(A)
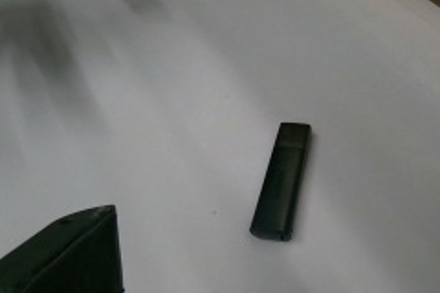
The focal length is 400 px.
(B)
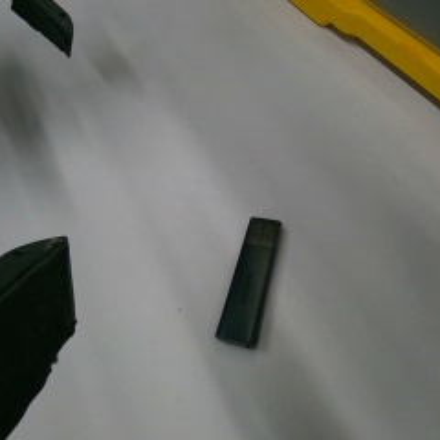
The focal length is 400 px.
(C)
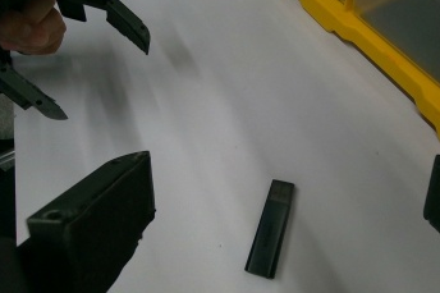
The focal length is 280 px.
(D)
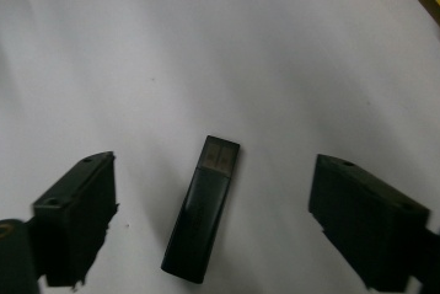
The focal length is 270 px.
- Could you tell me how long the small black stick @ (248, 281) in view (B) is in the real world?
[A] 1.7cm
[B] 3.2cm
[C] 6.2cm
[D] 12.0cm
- C
